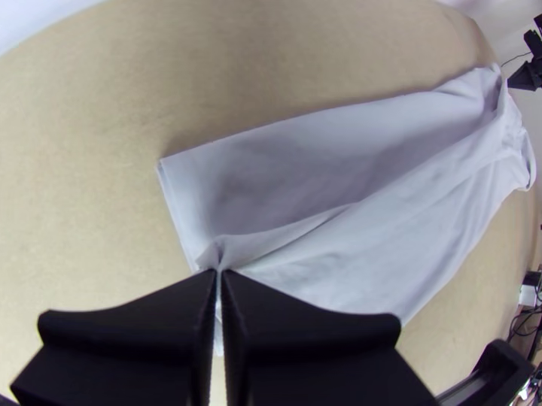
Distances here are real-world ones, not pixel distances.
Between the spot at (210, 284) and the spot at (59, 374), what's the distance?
58 millimetres.
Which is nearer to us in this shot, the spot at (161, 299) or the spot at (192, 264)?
The spot at (161, 299).
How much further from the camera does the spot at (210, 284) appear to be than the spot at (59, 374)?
57 millimetres.
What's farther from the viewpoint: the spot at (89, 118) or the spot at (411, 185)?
The spot at (411, 185).
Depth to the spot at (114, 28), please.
148 millimetres.
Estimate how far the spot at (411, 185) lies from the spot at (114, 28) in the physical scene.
289 millimetres.
